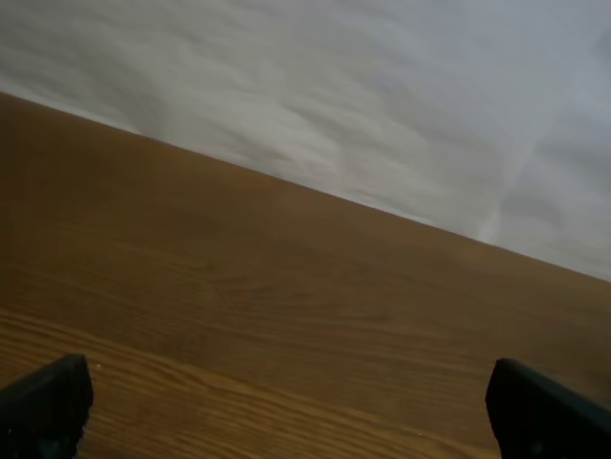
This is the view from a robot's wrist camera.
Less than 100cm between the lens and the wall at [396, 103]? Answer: yes
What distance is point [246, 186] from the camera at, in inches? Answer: 23.2in from the camera.
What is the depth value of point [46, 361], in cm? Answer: The depth is 26.8cm.
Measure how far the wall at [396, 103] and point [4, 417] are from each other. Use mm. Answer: Best guess: 579mm.
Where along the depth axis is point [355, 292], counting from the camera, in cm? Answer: Maybe 44.4cm.
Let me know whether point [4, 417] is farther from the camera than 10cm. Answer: no
